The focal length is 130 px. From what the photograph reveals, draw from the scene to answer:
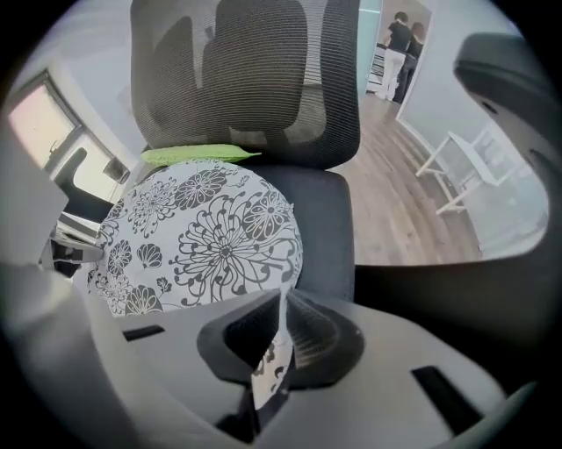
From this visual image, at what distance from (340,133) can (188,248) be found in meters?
0.26

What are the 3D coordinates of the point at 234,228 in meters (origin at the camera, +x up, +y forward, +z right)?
(-0.003, 0.145, -0.054)

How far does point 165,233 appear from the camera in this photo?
0.15 m

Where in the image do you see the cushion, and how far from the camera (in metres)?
[203,232], 0.149 metres

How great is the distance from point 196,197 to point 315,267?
0.19m

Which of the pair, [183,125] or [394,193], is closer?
[183,125]

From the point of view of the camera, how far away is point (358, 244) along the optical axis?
585 millimetres

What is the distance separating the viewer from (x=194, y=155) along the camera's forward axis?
234 mm

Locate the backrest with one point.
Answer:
(247,80)

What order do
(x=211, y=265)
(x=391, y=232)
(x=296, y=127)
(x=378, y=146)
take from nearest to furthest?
(x=211, y=265) → (x=296, y=127) → (x=391, y=232) → (x=378, y=146)

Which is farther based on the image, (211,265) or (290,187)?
(290,187)

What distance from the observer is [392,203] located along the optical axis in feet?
2.15

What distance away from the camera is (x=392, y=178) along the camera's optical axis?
72.3 centimetres

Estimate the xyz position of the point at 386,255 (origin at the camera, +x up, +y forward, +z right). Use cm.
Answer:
(-14.8, 54.6, 50.8)

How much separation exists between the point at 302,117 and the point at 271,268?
205mm

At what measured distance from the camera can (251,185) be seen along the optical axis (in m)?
0.16

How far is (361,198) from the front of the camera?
68.1 centimetres

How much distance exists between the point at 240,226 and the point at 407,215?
91.4cm

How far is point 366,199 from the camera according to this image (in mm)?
676
